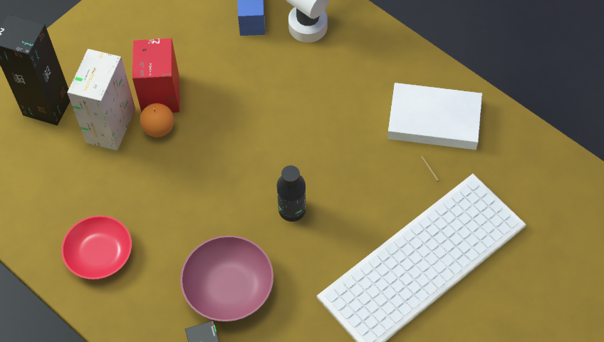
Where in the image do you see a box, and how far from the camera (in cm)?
(156,73), 186.2 cm

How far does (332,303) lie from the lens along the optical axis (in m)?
1.762

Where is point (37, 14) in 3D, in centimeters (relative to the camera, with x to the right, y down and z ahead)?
(-70.0, -41.4, 283.6)

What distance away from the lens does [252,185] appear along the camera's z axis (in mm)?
1886

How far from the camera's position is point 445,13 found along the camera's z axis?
282.0cm

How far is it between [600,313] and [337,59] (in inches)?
26.13

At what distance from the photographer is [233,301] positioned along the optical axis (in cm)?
177.6

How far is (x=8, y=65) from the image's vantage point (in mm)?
1811

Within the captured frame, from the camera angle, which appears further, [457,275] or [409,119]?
[409,119]

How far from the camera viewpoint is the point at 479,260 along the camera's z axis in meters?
1.796

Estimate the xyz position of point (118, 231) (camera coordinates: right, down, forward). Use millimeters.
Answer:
(-313, 104, 1832)

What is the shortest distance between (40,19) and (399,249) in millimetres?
1434

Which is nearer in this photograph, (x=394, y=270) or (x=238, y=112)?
(x=394, y=270)

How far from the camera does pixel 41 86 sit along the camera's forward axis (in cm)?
183.9

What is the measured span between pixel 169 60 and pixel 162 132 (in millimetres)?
129

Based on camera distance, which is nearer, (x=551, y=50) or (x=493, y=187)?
(x=493, y=187)

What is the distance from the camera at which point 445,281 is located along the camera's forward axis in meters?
1.778

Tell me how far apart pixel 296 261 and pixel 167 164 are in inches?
11.75
